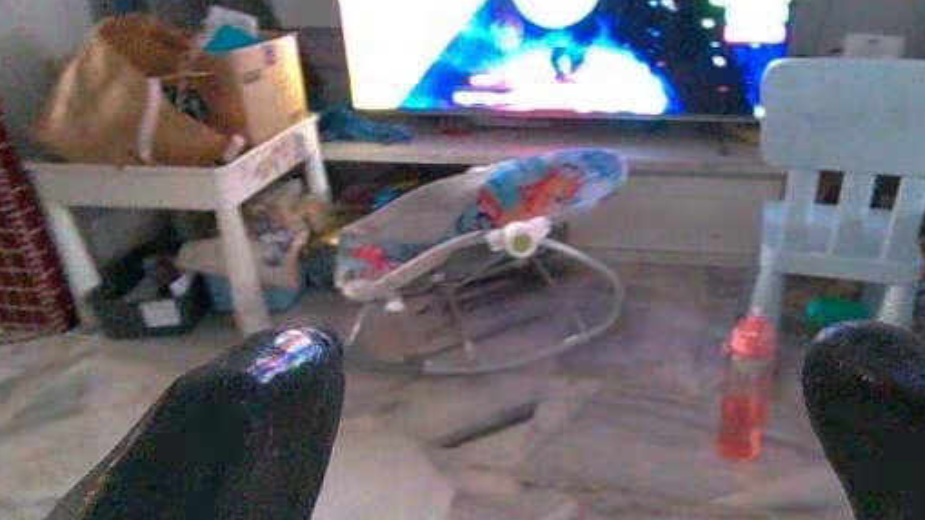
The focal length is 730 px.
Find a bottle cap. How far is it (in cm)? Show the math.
Position in the image: (755, 335)
Edges: (736, 325), (768, 357)
Size in the image = sqrt((768 - 736)^2 + (357 - 325)^2) = 45 px
Actual size ≈ 7.3 cm
Distance from the camera = focal length * actual size / size in the image = 730 * 7.3 / 45 = 118.4 cm
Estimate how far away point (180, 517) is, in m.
0.062
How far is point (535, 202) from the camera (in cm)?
173.4
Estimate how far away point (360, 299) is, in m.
1.471
